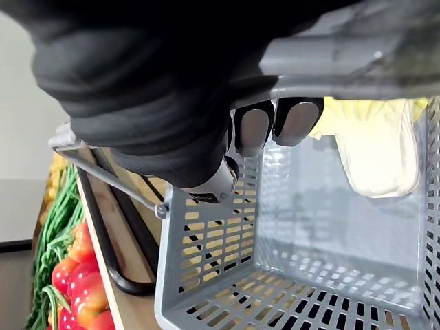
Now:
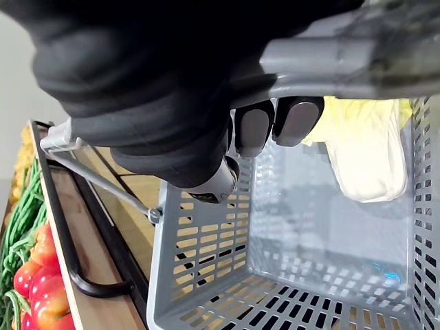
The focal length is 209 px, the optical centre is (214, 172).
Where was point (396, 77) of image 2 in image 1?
on the gripper
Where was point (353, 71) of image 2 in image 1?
on the gripper
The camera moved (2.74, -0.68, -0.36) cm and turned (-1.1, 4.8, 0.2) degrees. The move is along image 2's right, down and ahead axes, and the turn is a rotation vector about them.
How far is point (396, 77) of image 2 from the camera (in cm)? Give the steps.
In image 1: it moves with the camera, so can't triangulate
Depth ≈ 5.5 cm
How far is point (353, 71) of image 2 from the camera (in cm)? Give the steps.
In image 1: it moves with the camera, so can't triangulate
Depth ≈ 5.8 cm
